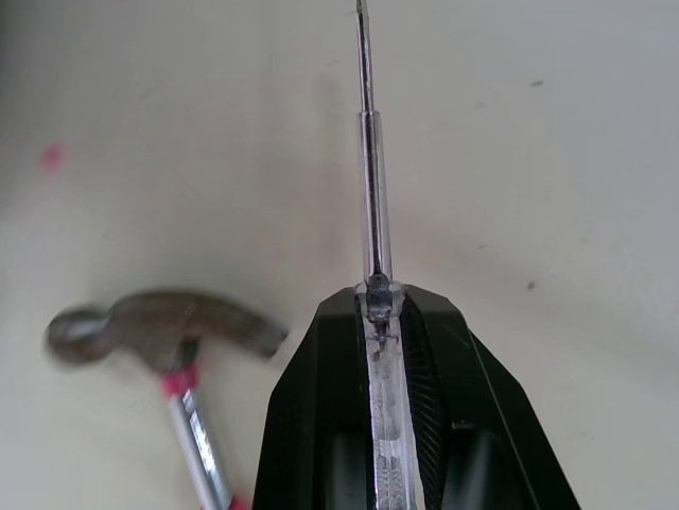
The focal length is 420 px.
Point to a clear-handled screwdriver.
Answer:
(372, 213)

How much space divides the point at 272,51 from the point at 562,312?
0.365 ft

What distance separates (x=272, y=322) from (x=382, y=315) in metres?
0.05

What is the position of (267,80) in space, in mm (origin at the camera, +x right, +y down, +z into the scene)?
(-22, -52, 121)

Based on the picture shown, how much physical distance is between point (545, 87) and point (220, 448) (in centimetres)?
15.3

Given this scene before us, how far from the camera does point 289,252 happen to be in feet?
0.42

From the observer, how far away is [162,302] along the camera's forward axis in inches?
5.08

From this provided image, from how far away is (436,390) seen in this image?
6.5cm

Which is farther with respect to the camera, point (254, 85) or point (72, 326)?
point (72, 326)

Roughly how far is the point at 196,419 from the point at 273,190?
0.277 feet

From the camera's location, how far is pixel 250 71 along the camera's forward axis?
4.79 inches

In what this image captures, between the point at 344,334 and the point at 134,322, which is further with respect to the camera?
the point at 134,322

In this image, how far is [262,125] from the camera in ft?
0.41

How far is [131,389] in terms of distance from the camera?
0.15 meters

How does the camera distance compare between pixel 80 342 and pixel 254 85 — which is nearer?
pixel 254 85

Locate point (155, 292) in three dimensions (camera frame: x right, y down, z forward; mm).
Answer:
(-60, 11, 133)

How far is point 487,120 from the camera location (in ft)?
0.36

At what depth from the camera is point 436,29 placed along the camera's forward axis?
10.8 cm
